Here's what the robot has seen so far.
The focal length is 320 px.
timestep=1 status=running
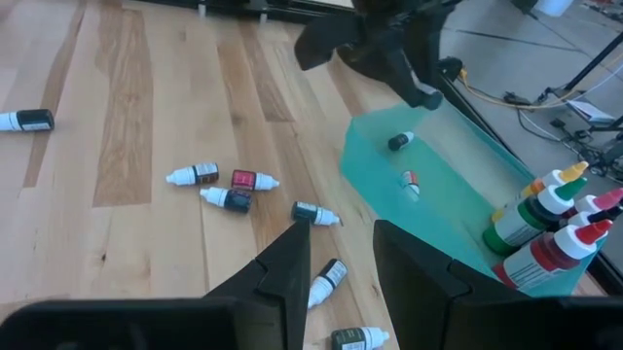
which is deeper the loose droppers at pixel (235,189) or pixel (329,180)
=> Pixel (329,180) is deeper.
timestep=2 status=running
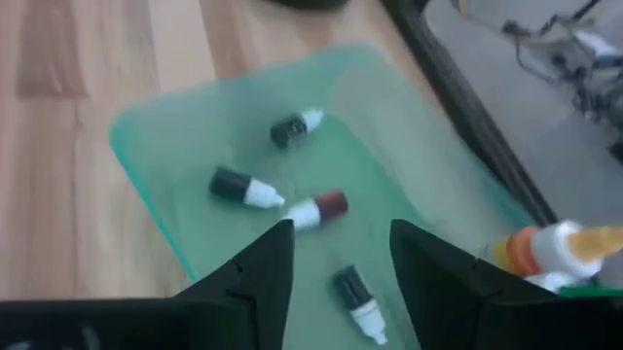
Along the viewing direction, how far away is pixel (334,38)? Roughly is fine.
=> The camera is 33 cm from pixel (334,38).
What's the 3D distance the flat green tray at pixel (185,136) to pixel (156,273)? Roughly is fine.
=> Just about 10 cm.
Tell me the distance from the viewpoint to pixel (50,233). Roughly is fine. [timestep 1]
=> Maybe 25 cm.
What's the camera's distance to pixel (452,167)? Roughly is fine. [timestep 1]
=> About 45 cm.
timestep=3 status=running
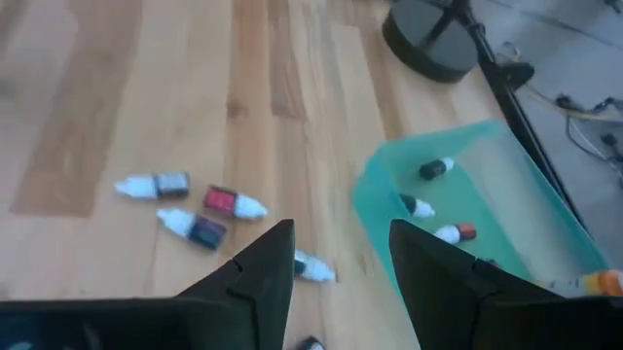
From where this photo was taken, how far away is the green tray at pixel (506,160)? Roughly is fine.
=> 35 cm or so.
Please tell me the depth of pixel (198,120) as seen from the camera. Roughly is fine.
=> 28 cm, roughly.
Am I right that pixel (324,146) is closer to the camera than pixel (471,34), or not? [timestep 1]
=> Yes.
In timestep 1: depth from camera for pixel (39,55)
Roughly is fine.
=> Roughly 37 cm from the viewpoint.
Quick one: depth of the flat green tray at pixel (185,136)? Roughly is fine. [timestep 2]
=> The depth is 23 cm.
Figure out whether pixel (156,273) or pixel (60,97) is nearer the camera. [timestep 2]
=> Should be pixel (156,273).
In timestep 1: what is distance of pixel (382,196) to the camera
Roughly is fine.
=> I'd say 34 cm.
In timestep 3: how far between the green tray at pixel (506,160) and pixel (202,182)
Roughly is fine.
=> It's about 32 cm.
